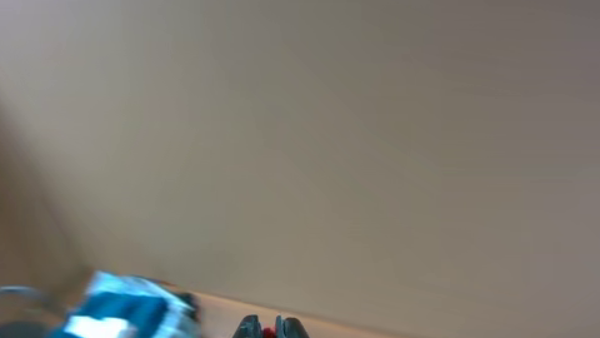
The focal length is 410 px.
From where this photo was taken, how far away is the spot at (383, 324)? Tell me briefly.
Somewhere near 79.0 cm.
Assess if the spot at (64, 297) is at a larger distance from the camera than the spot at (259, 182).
Yes
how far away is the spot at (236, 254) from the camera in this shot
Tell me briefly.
The depth is 83.1 cm.
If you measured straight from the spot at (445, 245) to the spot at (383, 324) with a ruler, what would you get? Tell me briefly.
Straight line: 24.7 cm.
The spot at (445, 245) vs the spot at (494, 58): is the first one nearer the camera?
No
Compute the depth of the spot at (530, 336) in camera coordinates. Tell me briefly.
About 67.6 cm.
